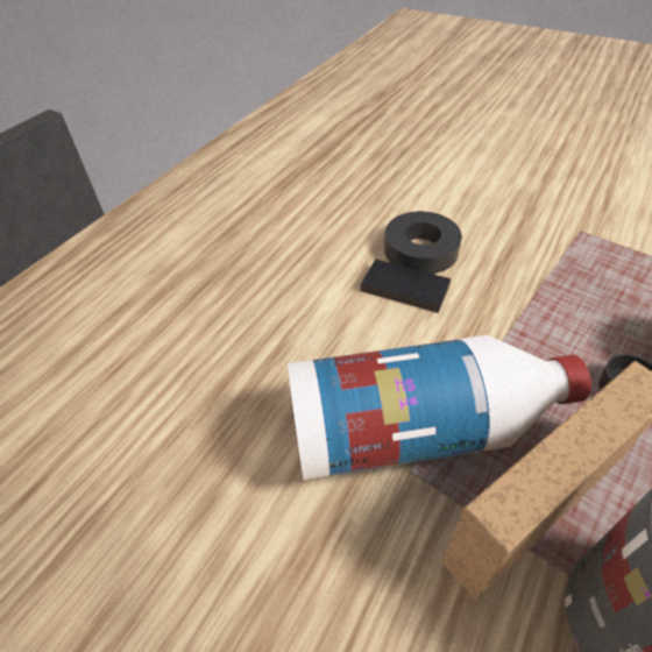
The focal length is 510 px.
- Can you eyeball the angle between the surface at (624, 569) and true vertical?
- 0 degrees
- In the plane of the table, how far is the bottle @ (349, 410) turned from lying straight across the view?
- 9 degrees
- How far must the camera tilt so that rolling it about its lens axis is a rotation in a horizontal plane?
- 42 degrees
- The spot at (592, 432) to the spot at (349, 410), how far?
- 0.121 m
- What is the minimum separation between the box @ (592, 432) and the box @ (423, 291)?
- 0.136 m
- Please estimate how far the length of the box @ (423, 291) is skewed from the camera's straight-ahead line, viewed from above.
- 64 degrees
